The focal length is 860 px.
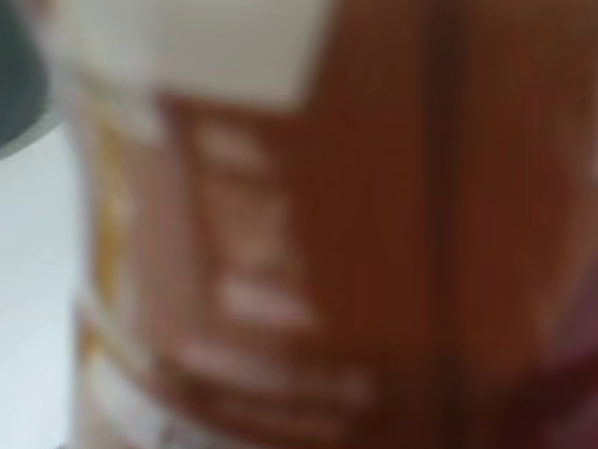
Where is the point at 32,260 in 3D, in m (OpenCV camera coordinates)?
(-0.058, 0.008, 0.198)

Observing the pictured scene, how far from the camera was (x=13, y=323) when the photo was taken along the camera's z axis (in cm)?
18.3

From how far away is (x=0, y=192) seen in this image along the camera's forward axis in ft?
0.719

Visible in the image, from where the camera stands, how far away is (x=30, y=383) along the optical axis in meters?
0.170

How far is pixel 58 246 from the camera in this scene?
0.201 meters

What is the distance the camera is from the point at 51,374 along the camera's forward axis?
171 mm

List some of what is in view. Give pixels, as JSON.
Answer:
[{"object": "coffee", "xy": [383, 327]}]

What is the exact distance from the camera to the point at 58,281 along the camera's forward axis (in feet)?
0.626

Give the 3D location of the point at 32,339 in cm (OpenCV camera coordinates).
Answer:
(-5.3, 2.3, 17.9)

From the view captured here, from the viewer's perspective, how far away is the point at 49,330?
0.591ft

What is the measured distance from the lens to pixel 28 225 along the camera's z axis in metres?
0.207
